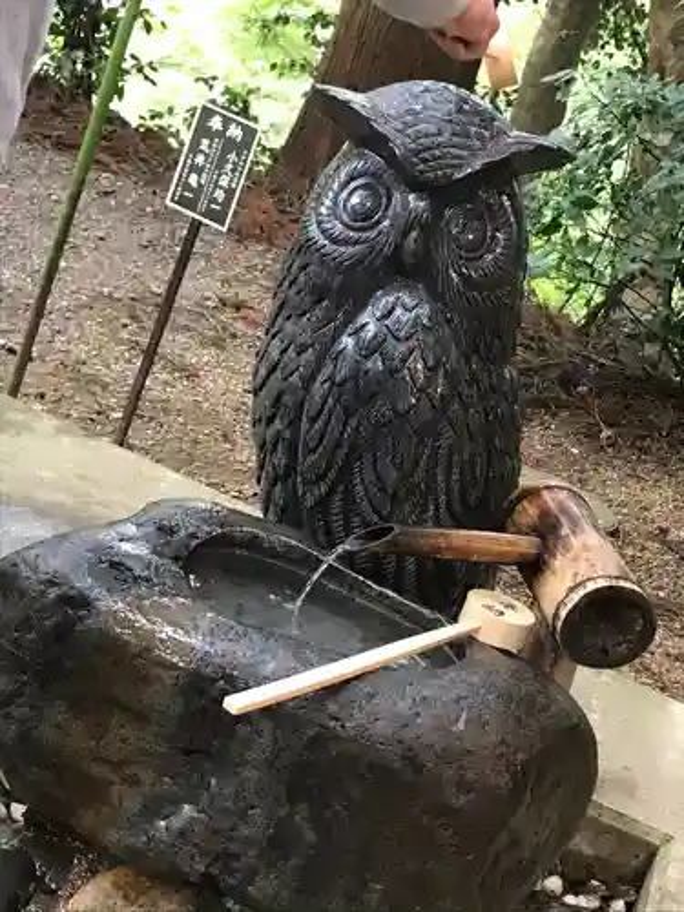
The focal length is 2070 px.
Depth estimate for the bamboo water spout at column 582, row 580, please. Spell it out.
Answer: two hundred twenty-seven centimetres
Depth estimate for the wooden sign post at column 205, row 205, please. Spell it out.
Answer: three hundred fifty-nine centimetres
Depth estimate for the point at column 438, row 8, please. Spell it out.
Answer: two hundred sixty centimetres
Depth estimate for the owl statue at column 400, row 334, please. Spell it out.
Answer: two hundred thirty-seven centimetres
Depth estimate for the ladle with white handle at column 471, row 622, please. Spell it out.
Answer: two hundred twenty-six centimetres
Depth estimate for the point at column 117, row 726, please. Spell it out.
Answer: two hundred seventeen centimetres
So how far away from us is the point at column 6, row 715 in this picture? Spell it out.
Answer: two hundred twenty centimetres
